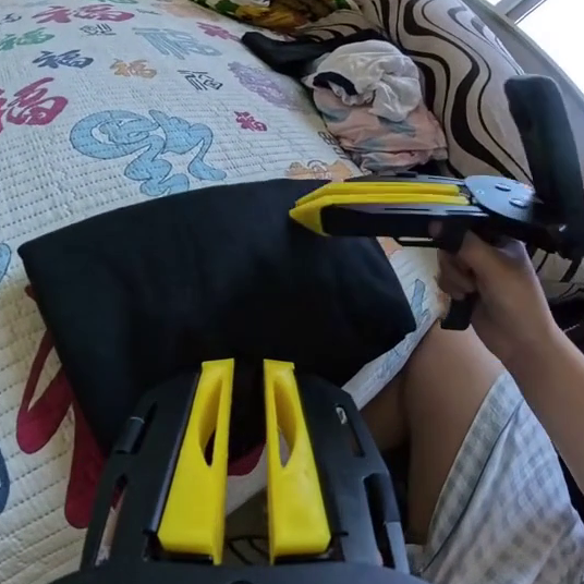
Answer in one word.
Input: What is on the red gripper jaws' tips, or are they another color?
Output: Yellow
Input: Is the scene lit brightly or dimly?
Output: It is fairly bright, with what looks like daylight coming from the upper right.
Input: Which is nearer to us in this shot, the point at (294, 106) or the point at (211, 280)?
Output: The point at (211, 280)
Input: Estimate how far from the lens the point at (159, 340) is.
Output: 197 mm
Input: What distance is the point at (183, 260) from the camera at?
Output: 226 mm
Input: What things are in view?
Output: A folded black cloth, a pile of crumpled clothes, a patterned bedspread, a swirl-patterned fabric, two grippers, and a person's hand and leg.
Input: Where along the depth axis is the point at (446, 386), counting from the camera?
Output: 366 mm
